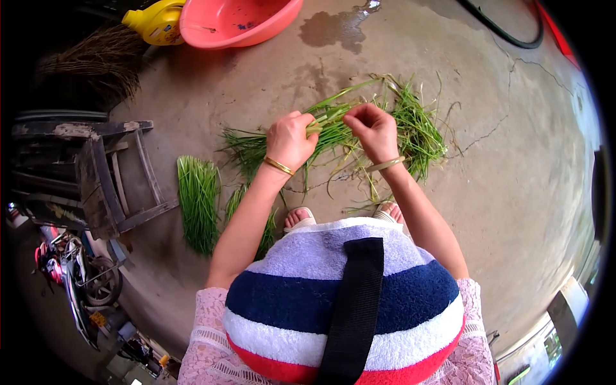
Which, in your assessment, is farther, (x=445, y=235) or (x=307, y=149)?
(x=307, y=149)

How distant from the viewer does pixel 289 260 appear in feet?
0.538

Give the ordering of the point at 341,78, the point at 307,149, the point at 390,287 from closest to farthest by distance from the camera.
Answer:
1. the point at 390,287
2. the point at 307,149
3. the point at 341,78

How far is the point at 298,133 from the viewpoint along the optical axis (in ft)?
0.924

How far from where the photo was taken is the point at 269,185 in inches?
11.31

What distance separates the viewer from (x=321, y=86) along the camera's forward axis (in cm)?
41.8

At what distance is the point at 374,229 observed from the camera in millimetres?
148

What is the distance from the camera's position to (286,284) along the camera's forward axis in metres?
0.149

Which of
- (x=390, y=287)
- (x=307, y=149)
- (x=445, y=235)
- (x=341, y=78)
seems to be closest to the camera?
(x=390, y=287)

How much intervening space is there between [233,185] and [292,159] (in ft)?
1.035

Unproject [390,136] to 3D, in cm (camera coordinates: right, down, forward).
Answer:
(12.5, -8.6, 26.5)

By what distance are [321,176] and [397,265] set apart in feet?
1.222

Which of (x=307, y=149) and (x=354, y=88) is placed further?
(x=354, y=88)

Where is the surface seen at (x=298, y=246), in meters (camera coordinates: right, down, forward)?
(-0.007, 0.045, 0.169)

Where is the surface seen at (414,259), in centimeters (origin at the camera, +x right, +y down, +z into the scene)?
(8.8, 5.3, 13.8)

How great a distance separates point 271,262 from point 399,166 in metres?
0.221

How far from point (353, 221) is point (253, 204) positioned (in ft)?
0.600

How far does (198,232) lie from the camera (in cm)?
59.5

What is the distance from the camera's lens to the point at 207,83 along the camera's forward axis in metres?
0.464

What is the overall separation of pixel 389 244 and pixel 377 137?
0.178 meters

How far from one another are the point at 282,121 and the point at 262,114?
0.706ft

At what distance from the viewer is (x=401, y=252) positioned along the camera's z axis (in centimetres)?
13.9
